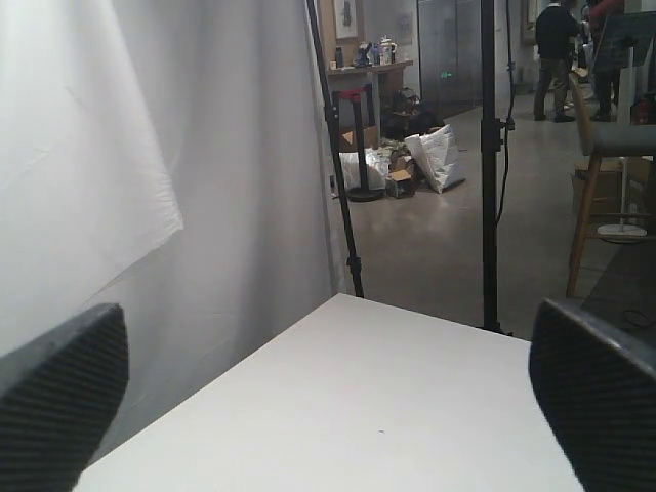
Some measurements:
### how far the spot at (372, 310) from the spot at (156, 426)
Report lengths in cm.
39.9 centimeters

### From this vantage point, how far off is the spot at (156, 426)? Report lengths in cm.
67.4 centimeters

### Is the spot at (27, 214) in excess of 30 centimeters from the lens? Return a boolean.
True

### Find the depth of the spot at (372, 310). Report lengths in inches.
35.5 inches

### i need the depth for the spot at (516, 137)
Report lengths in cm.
488.5 centimeters

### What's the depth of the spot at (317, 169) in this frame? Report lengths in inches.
41.3 inches

